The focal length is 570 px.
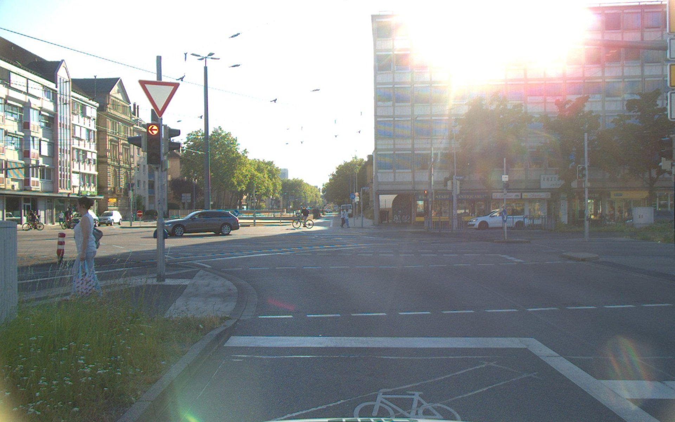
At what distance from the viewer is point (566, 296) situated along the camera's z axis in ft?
32.8

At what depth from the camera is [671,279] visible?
40.2 ft

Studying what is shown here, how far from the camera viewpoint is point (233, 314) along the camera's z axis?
824cm

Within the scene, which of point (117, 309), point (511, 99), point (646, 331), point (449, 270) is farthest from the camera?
point (511, 99)

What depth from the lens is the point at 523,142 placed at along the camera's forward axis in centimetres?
5448

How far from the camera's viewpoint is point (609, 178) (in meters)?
48.1

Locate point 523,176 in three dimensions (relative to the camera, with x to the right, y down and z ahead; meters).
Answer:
(17.27, -2.90, 54.43)

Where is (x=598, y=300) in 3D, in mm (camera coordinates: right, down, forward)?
(4366, 1502, 9683)

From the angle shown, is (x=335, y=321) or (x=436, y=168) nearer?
(x=335, y=321)

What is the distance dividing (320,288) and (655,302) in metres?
5.81

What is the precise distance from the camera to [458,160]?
5214 cm

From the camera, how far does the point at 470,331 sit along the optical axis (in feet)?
23.3

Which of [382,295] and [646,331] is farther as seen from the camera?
[382,295]

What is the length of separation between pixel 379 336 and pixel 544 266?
947 centimetres

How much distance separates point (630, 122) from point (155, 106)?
52.5m

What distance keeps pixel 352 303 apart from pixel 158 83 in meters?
6.10

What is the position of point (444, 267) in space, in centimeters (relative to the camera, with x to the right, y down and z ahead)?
(271, 151, 1511)

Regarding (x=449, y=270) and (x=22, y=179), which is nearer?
(x=449, y=270)

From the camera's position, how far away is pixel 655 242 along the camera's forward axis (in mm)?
23380

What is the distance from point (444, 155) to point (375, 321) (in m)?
46.9

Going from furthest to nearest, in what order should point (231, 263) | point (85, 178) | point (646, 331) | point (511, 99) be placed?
point (85, 178)
point (511, 99)
point (231, 263)
point (646, 331)

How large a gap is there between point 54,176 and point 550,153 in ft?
189

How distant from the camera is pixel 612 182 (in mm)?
53902
